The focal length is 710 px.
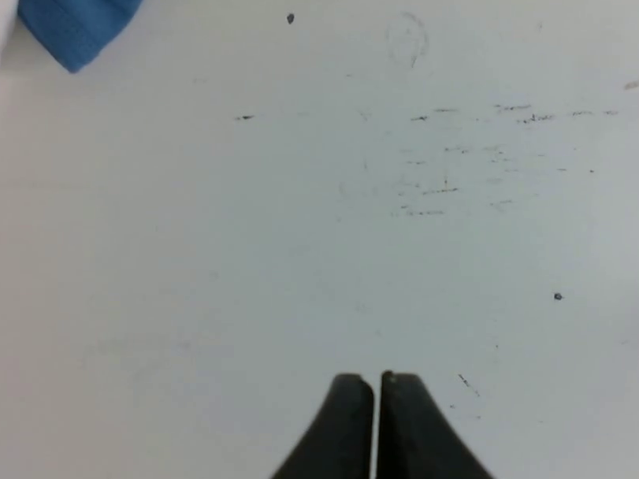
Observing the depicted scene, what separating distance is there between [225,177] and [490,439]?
17.1 centimetres

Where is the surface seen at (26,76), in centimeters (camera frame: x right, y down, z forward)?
(-11.5, -6.4, 29.1)

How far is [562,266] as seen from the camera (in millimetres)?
335

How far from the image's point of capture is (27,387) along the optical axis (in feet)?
0.96

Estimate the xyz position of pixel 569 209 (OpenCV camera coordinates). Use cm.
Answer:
(12.0, -1.5, 33.5)

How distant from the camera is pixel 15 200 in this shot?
291 millimetres

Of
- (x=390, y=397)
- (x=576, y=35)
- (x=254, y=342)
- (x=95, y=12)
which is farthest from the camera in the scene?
(x=576, y=35)

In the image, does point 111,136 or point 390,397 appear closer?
point 390,397

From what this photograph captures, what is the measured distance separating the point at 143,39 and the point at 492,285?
0.612 ft

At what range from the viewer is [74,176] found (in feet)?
0.97

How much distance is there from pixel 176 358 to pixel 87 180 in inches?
3.20

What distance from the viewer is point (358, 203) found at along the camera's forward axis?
31.6 centimetres

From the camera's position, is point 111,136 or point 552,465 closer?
point 111,136

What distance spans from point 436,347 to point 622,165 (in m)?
0.13

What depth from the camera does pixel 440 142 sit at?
0.32 metres

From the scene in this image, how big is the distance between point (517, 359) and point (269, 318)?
11.9cm

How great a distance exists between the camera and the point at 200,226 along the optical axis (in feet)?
1.00

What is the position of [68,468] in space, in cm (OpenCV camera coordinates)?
(-10.1, 9.3, 29.6)

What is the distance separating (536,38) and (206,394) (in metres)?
0.22

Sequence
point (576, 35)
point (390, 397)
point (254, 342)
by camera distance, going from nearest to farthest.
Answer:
point (390, 397)
point (254, 342)
point (576, 35)

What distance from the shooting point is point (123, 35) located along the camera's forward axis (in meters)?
0.30

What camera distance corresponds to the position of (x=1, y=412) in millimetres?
291

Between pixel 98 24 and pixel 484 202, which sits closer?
pixel 98 24
